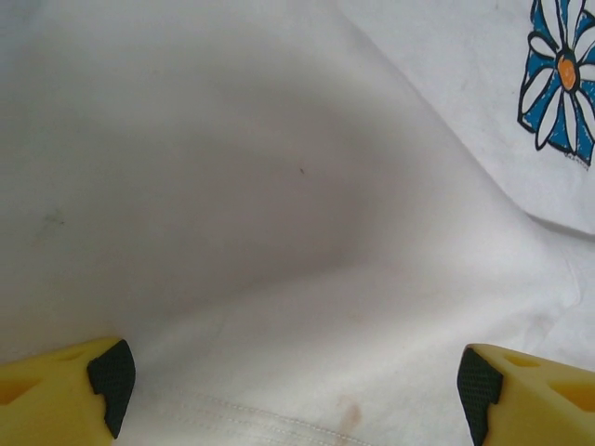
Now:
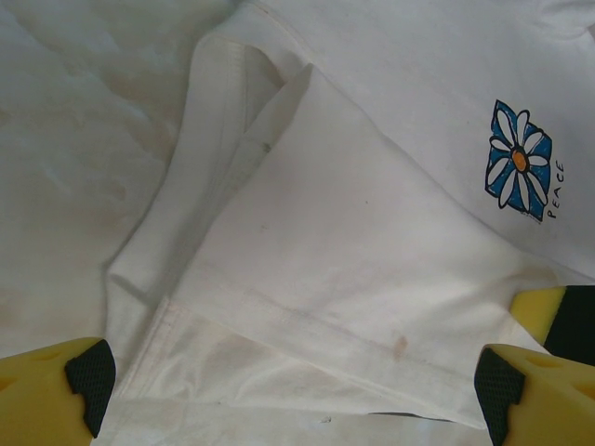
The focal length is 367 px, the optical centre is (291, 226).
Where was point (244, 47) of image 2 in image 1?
out of view
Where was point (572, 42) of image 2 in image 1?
out of view
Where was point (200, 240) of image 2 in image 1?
out of view
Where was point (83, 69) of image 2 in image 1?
out of view
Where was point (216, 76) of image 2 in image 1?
out of view
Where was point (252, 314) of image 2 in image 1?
hidden
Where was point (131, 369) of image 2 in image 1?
out of view
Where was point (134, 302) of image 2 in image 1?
out of view
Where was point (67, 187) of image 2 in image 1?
out of view
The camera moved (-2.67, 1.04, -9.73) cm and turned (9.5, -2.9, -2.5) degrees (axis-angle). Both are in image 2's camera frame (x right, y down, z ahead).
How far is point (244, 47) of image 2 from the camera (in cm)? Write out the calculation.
In image 1: out of view, so can't triangulate
Depth by eye ≈ 19.7 cm
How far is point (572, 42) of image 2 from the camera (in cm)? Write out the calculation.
In image 1: out of view, so can't triangulate
Depth by eye ≈ 32.4 cm
